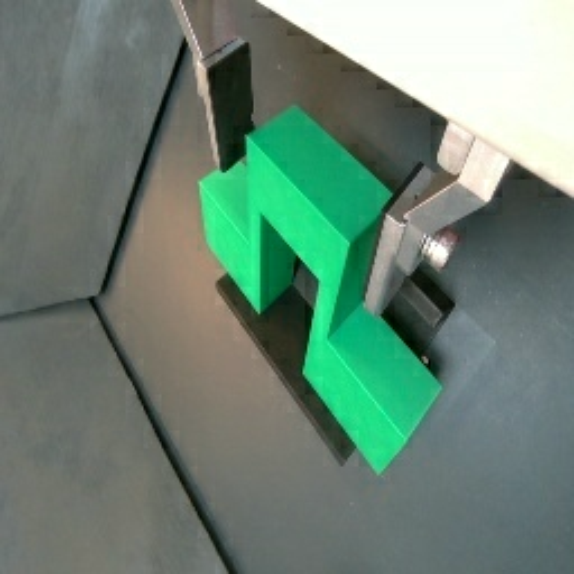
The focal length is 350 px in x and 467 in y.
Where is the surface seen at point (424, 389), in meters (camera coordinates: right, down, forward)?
(0.068, 0.036, 0.165)

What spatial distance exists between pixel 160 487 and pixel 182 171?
0.211 meters

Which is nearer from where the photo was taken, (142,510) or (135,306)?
(142,510)

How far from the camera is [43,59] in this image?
29.4 centimetres

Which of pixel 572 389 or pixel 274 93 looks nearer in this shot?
pixel 572 389

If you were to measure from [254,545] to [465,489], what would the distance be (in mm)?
164

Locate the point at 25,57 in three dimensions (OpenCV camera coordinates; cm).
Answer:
(-21.5, -14.5, 29.2)

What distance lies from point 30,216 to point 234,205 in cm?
25.1

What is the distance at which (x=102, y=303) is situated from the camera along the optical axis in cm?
38.2

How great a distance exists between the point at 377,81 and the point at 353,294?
0.371 ft

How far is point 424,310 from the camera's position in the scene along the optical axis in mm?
158

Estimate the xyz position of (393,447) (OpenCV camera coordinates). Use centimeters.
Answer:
(5.3, 5.7, 16.3)

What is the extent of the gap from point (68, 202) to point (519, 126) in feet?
1.228

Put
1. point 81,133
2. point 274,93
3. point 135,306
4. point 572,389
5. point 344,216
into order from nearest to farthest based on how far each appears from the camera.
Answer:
point 344,216
point 572,389
point 274,93
point 81,133
point 135,306

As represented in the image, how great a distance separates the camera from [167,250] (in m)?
0.323

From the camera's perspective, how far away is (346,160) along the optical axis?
0.150 meters

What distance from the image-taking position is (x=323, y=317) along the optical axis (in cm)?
16.6

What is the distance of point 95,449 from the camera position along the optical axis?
0.320 m

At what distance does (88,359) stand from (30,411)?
60mm

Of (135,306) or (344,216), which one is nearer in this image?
(344,216)

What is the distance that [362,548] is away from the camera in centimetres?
22.7

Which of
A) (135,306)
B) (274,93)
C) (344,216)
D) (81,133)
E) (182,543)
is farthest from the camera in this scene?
(135,306)

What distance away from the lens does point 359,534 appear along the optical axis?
0.748ft
